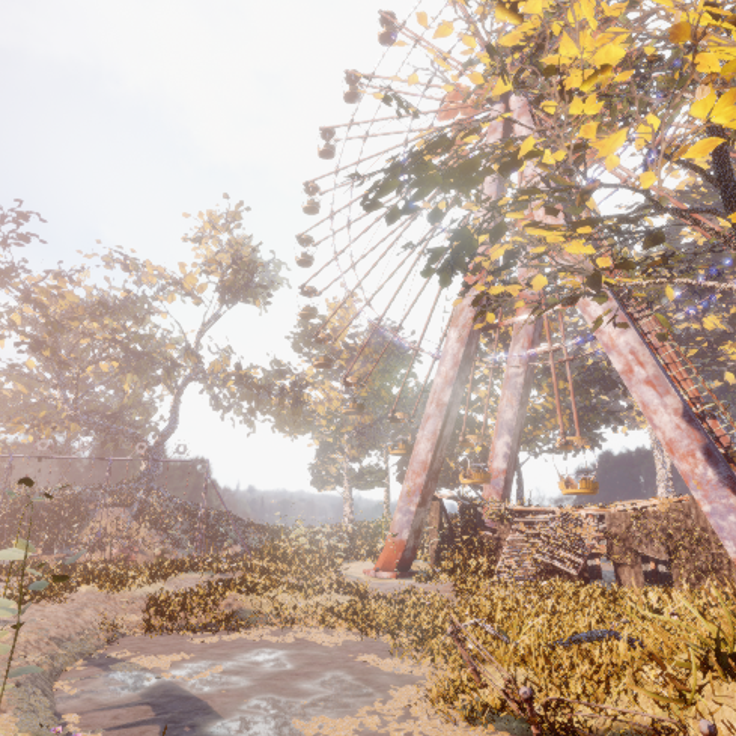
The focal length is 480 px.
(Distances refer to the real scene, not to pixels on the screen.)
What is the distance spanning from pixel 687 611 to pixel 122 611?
51.7 ft

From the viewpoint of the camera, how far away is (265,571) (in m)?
21.5

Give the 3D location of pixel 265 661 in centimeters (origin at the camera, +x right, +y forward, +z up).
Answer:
(-232, 1074, -654)

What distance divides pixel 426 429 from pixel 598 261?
51.3 ft

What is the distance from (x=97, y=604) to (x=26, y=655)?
5341 mm

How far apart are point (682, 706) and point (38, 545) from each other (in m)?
33.8

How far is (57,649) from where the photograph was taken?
1009cm

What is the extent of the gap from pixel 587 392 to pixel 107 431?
39396mm

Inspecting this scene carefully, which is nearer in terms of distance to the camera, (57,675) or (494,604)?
(57,675)

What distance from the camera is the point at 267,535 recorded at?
4352 centimetres

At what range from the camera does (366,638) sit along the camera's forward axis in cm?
1316

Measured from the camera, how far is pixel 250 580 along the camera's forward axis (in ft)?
58.0

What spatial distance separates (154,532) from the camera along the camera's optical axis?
3480 centimetres

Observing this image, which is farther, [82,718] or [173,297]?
[173,297]

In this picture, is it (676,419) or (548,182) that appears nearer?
(548,182)

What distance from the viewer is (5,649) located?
19.7 feet

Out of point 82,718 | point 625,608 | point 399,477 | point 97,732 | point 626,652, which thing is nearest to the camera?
point 97,732

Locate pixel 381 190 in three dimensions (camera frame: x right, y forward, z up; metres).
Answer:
(0.23, 9.26, 3.43)

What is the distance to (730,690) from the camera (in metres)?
6.82

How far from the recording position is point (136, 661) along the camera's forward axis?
10278 millimetres

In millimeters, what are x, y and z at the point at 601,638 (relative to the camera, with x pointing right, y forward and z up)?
(4272, 9330, -5005)

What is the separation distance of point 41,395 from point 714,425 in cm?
6892

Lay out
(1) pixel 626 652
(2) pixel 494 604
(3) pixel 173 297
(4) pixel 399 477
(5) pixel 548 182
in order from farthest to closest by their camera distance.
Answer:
(4) pixel 399 477 → (3) pixel 173 297 → (2) pixel 494 604 → (5) pixel 548 182 → (1) pixel 626 652
